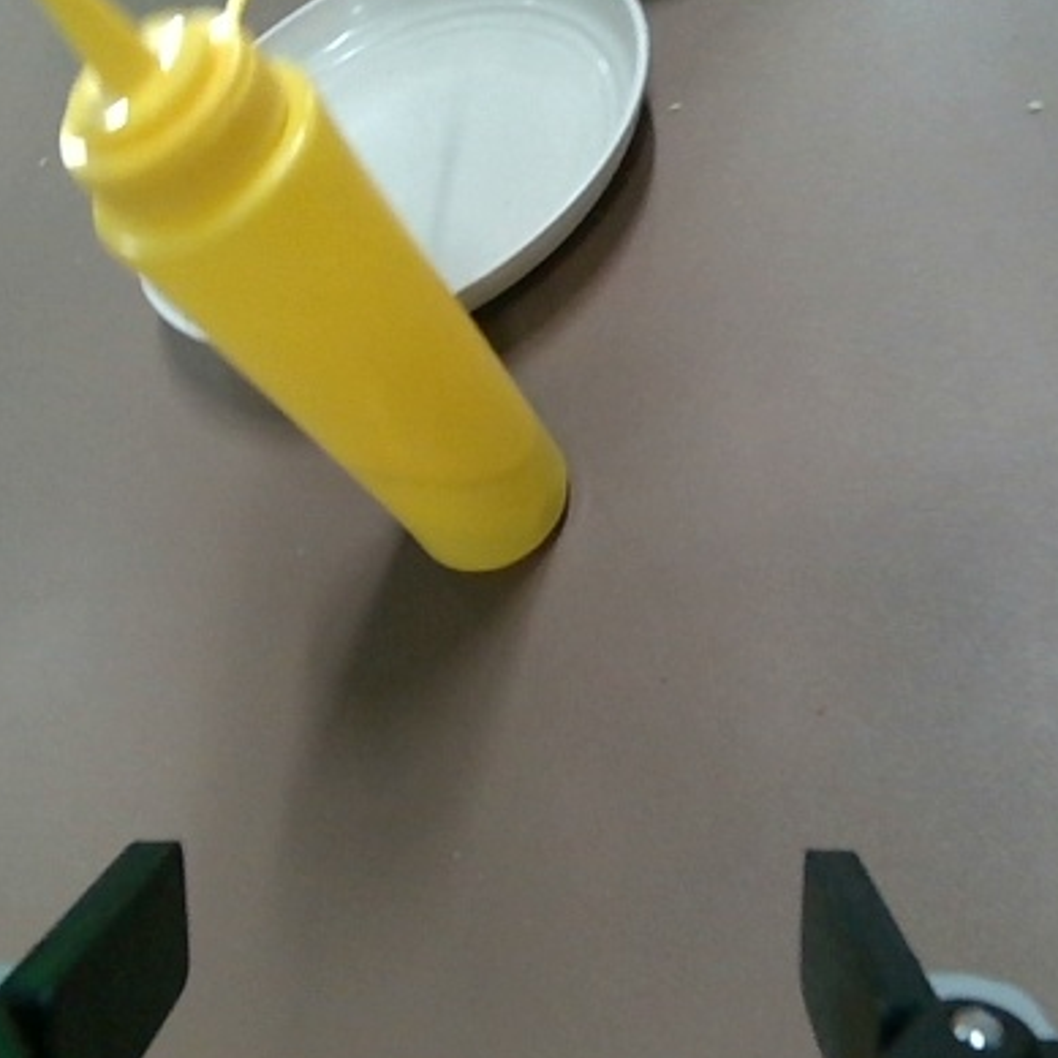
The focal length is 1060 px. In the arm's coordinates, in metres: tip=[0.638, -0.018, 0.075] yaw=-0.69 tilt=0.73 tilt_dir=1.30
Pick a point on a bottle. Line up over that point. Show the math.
Bottle: at (235, 199)
Going straight down, the gripper lands at: (637, 935)
Gap right in the picture ≈ -0.028 m
Gap up in the picture ≈ 0.101 m
Picture right, in the arm's axes = (cos(yaw), sin(yaw)) = (cos(-0.69), sin(-0.69)) = (0.771, -0.637)
Picture up, in the arm's axes = (-sin(yaw), cos(yaw)) = (0.637, 0.771)
Move = gap right · picture right + gap up · picture up = -0.028 · (0.771, -0.637) + 0.101 · (0.637, 0.771) = (0.043, 0.096) m
New position = tip + move = (0.638, -0.018) + (0.043, 0.096) = (0.681, 0.078) m
Distance to move = √(0.043² + 0.096²) = 0.105 m
Already lined up (within 0.02 m)? 0.105 ≥ 0.02, so no
